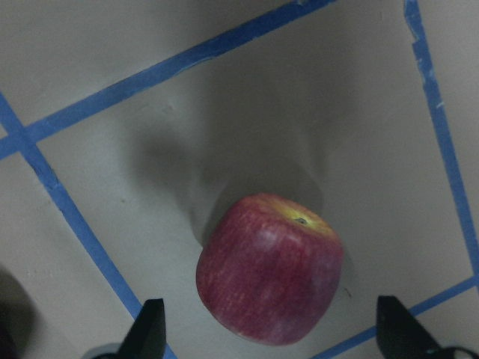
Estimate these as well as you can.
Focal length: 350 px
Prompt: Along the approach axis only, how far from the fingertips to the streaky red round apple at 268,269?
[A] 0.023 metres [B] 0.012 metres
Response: B

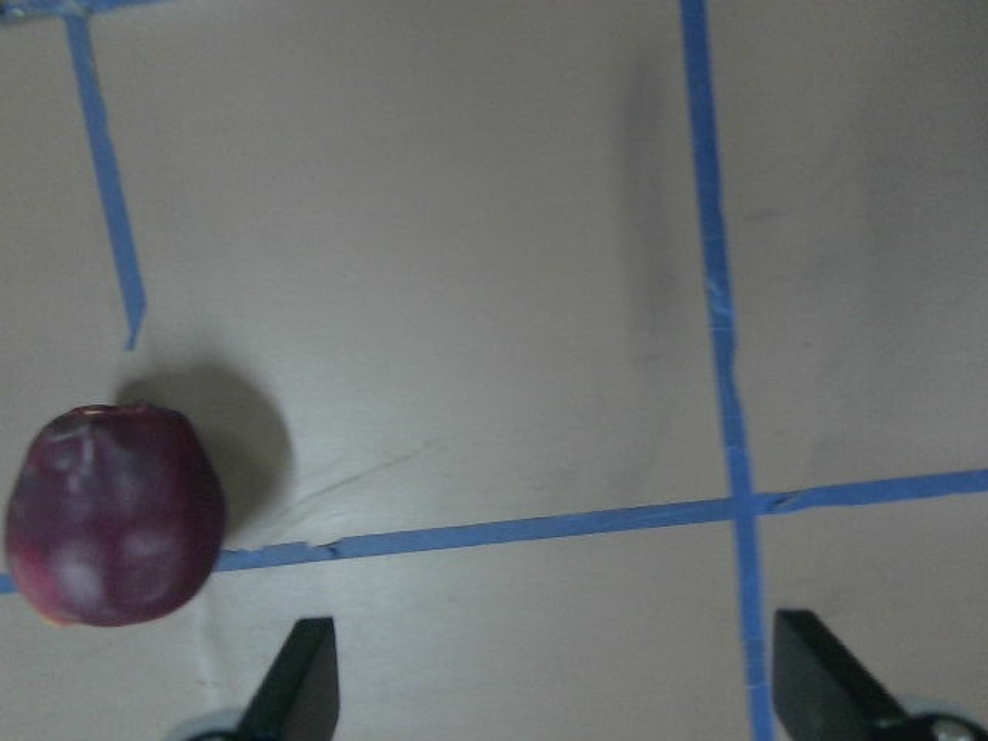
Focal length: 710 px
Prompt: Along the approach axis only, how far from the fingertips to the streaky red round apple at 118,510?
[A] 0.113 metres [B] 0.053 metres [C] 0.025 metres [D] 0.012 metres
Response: A

